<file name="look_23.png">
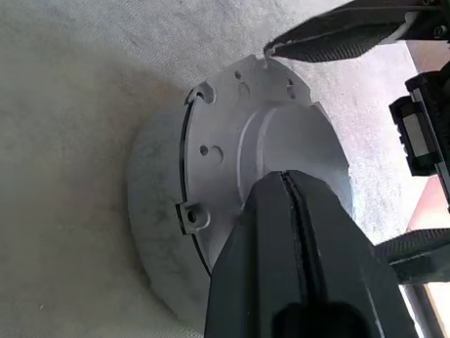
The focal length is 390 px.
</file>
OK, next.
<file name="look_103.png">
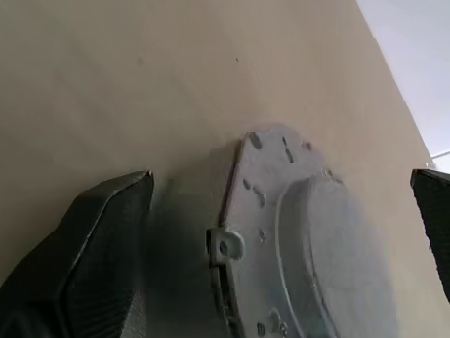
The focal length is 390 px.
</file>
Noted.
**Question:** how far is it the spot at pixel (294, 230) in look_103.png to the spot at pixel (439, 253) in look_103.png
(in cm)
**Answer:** 3.4 cm

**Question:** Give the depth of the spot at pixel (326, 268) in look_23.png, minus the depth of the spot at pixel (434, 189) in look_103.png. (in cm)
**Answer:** -2.8 cm

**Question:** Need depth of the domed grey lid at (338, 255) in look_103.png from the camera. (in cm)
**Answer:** 10.4 cm

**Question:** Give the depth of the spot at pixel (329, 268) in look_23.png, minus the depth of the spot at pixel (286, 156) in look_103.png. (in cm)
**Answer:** -5.7 cm

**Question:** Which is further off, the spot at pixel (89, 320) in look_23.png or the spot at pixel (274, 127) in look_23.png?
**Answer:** the spot at pixel (274, 127) in look_23.png

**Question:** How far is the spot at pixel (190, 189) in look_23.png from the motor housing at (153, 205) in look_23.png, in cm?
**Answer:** 1.5 cm

